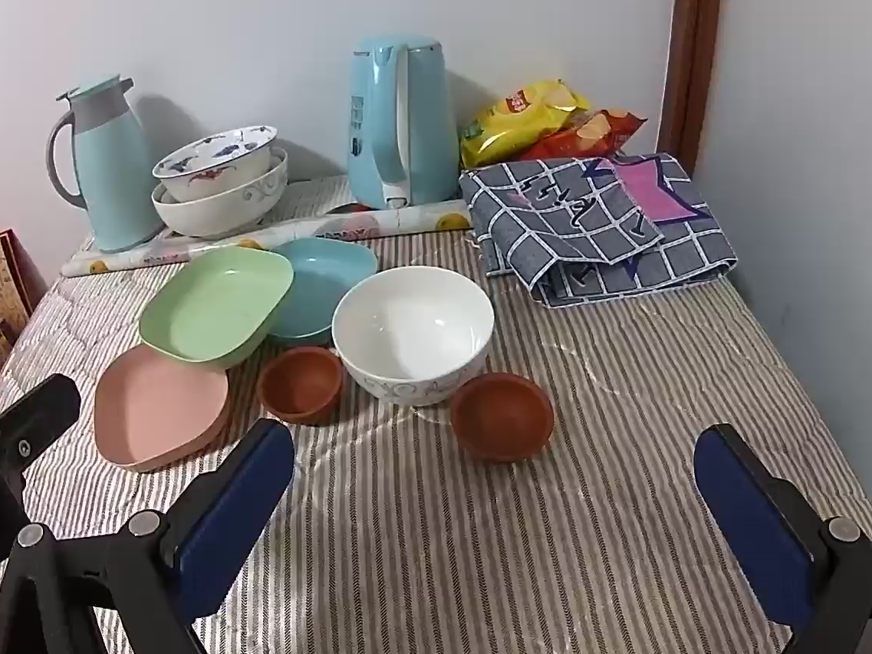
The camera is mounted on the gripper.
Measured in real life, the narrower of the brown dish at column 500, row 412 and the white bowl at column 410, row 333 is the brown dish.
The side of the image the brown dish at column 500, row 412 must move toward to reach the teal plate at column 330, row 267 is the left.
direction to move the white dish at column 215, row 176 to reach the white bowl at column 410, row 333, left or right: right
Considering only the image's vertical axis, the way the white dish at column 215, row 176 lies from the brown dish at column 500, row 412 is up.
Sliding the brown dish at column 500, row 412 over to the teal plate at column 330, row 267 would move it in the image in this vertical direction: up.
